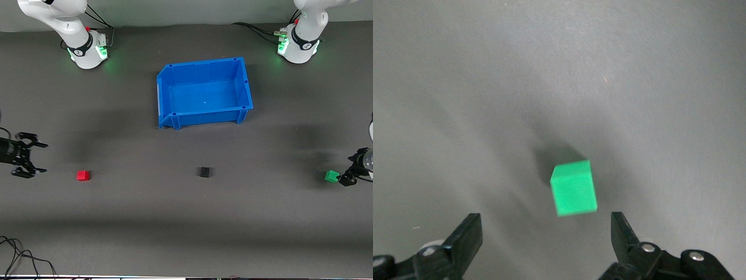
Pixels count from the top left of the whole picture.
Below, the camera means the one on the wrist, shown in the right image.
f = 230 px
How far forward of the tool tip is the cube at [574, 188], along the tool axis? 27 mm
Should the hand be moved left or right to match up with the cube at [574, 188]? right
